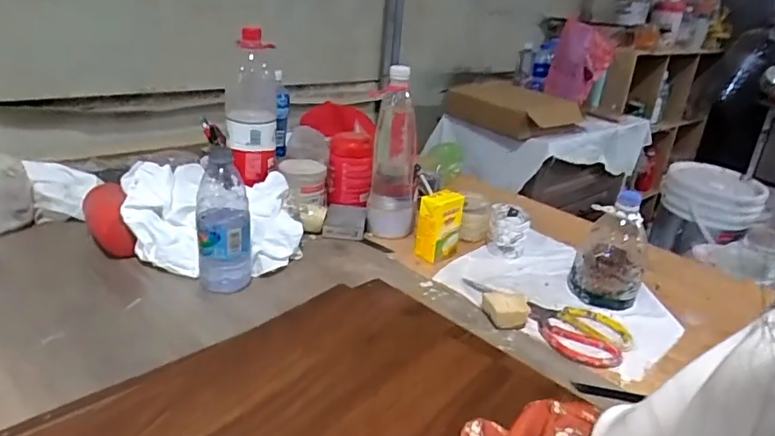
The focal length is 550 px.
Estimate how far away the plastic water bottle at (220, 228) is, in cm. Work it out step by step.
Edge pixels: (220, 146), (226, 293)
True span ≈ 19.5 cm
Span in pixels = √((226 − 220)² + (293 − 146)²) = 147 px
Depth = focal length × true span ÷ span in pixels = 550 × 19.5 ÷ 147 = 73.0 cm
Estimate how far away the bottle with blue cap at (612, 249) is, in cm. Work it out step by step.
Edge pixels: (635, 190), (595, 306)
True span ≈ 18.3 cm
Span in pixels = √((635 − 595)² + (306 − 190)²) = 123 px
Depth = focal length × true span ÷ span in pixels = 550 × 18.3 ÷ 123 = 81.8 cm
